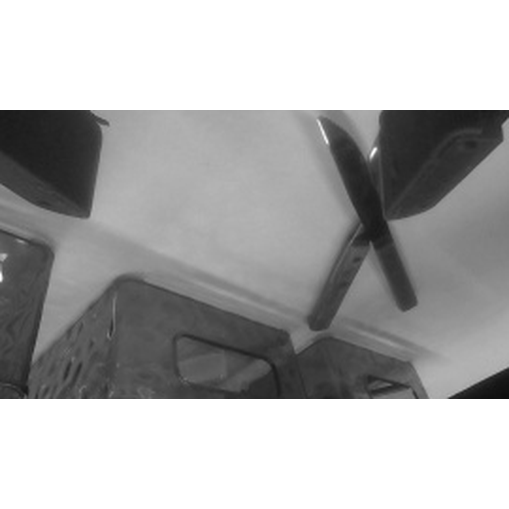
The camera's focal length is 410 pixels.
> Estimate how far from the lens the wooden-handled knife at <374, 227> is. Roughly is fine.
Approximately 0.24 m.
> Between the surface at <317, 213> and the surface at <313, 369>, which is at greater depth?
The surface at <313, 369>, it's more distant.
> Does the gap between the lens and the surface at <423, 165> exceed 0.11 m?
No.
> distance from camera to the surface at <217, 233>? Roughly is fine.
0.24 m.
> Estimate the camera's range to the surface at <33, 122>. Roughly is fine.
It's 0.08 m away.
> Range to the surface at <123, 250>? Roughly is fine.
About 0.23 m from the camera.
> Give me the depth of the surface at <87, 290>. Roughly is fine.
Roughly 0.25 m from the viewpoint.
